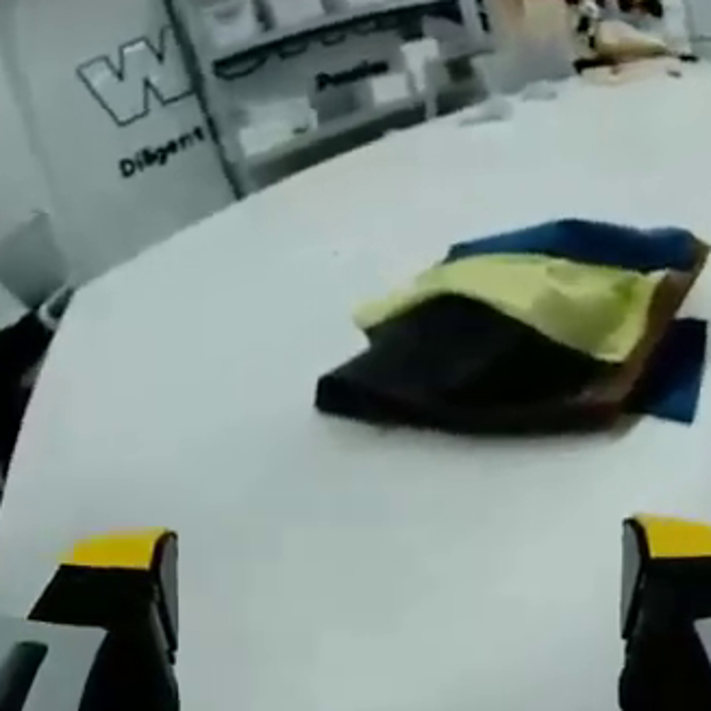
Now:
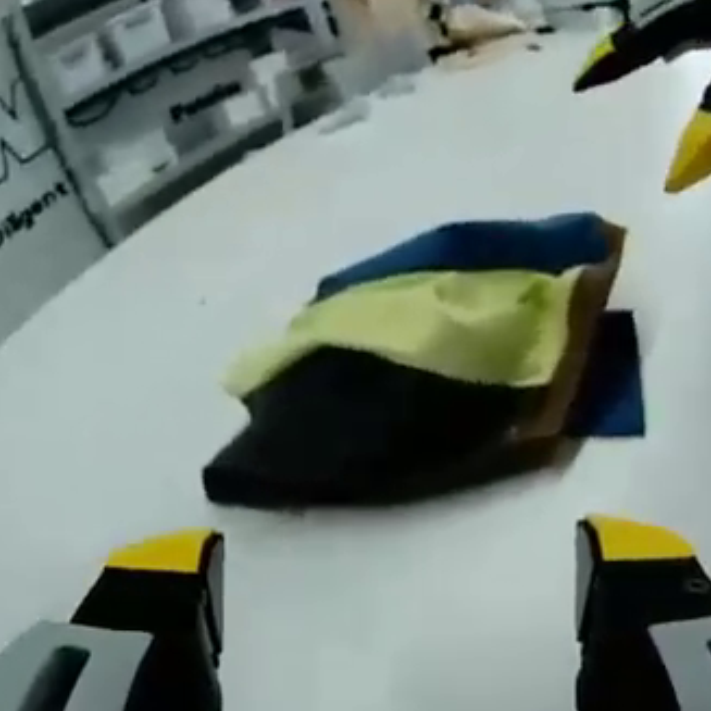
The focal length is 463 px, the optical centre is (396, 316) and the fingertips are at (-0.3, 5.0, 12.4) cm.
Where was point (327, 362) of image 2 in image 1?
[448, 307]
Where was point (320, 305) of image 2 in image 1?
[449, 265]
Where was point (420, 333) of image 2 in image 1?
[532, 296]
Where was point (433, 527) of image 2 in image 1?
[502, 461]
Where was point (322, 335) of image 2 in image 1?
[449, 286]
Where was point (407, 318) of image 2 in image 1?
[522, 284]
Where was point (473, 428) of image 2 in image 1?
[554, 385]
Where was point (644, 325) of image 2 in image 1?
out of view
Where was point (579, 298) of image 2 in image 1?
[660, 297]
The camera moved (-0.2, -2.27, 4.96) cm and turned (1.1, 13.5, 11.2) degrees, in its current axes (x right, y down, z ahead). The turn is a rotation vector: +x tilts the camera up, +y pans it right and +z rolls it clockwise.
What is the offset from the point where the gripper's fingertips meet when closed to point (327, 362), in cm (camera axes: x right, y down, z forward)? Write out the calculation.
Match in image 1: (448, 307)
Lens distortion: small
Without the rotation = (448, 307) rotated by (-1.1, -13.5, -11.2) degrees = (337, 317)
Shift in y = 317 − 362 = -45 px
Pixels from centre = 317 − 316 = 1 px
Depth = (focal length × move down − pixels from centre × move ahead) / shift = (463 × (-2.27) − 1 × 4.96) / (-45) = (-1051.01 − 4.96) / (-45) = -1055.97 / (-45) = 23.5 cm
Right of the camera = (x − centre x) × depth / focal length = (327 − 396) × 23.5 / 463 = -3.5 cm
Down from the camera = (y − centre y) × depth / focal length = (362 − 316) × 23.5 / 463 = 2.3 cm
From the fingertips = (right, down, depth) − fingertips = (-3.5, 2.3, 23.5) − (-0.3, 5.0, 12.4) = (-3.2, -2.7, 11.1) cm
Is that point where the fingertips would close? no
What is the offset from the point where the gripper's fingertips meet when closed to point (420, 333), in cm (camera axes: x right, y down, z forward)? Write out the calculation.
Match in image 1: (532, 296)
Lens distortion: small
Without the rotation = (532, 296) rotated by (-1.1, -13.5, -11.2) degrees = (415, 291)
Shift in y = 291 − 333 = -42 px
Pixels from centre = 291 − 316 = -25 px
Depth = (focal length × move down − pixels from centre × move ahead) / shift = (463 × (-2.27) − (-25) × 4.96) / (-42) = (-1051.01 − (-124)) / (-42) = -927.01 / (-42) = 22.1 cm
Right of the camera = (x − centre x) × depth / focal length = (420 − 396) × 22.1 / 463 = 1.1 cm
Down from the camera = (y − centre y) × depth / focal length = (333 − 316) × 22.1 / 463 = 0.8 cm
From the fingertips = (right, down, depth) − fingertips = (1.1, 0.8, 22.1) − (-0.3, 5.0, 12.4) = (1.4, -4.2, 9.7) cm
Is that point where the fingertips would close? no
